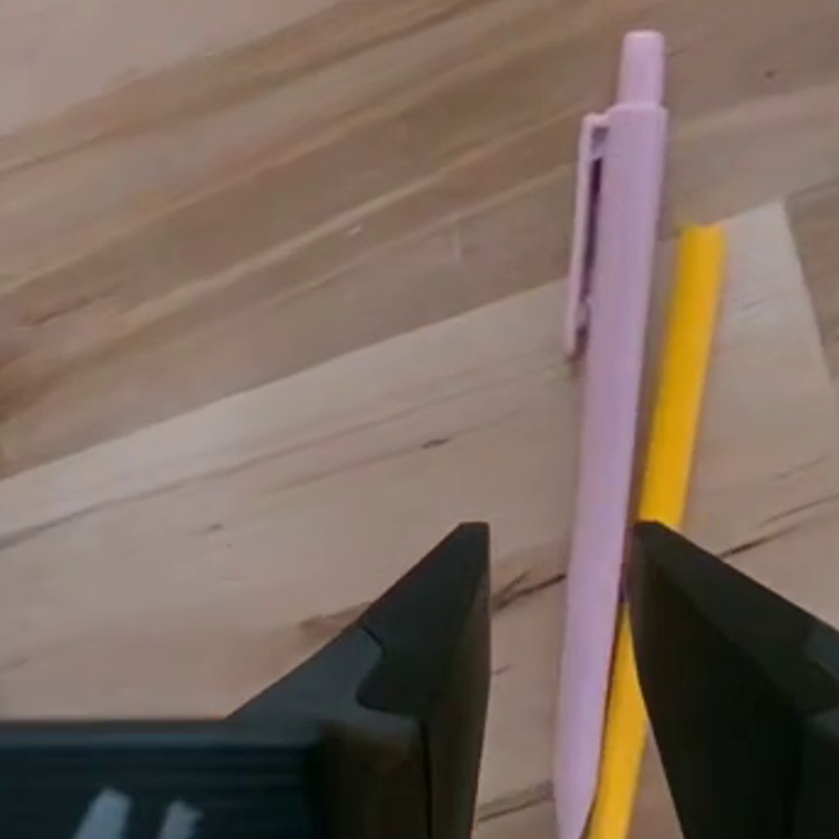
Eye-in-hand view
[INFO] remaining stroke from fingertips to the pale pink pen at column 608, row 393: 3.2 cm
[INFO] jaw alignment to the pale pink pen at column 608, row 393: 0.9 cm right, 1.2 cm up
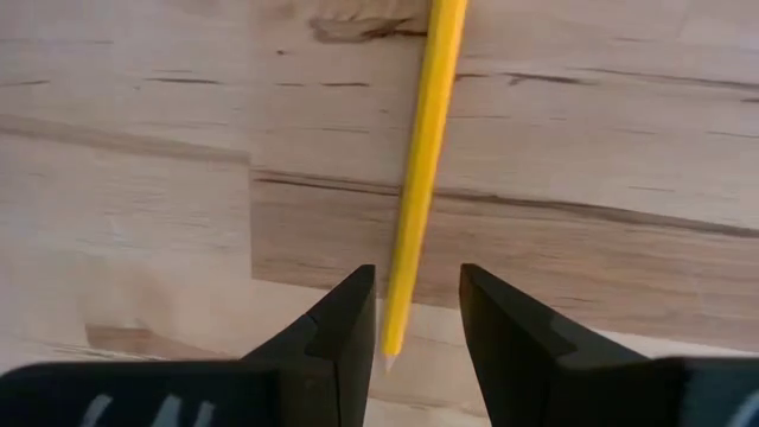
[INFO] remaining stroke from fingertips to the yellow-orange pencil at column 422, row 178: 0.7 cm
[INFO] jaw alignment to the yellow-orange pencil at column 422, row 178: 0.1 cm left, 2.8 cm up
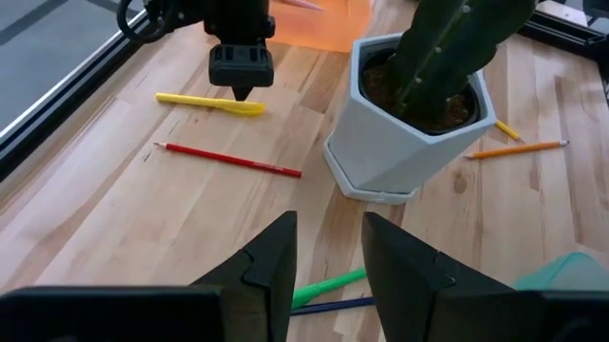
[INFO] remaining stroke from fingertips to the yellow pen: 30.2 cm
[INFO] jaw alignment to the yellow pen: 13.4 cm left, 0.6 cm up
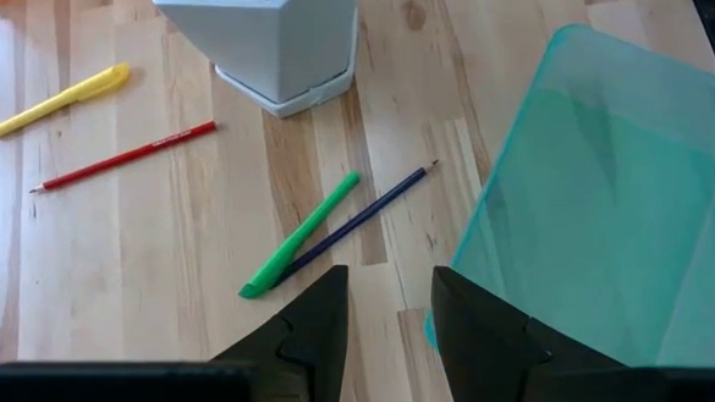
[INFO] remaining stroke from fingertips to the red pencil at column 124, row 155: 24.9 cm
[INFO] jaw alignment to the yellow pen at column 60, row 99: 28.8 cm left, 3.4 cm up
